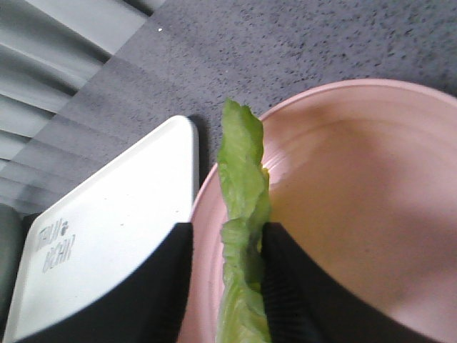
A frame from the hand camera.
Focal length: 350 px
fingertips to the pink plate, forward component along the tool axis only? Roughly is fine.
7 centimetres
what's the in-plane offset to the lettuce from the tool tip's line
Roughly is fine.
1 centimetre right, 4 centimetres down
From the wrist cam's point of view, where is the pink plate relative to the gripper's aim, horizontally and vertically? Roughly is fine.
7 centimetres right, 1 centimetre up
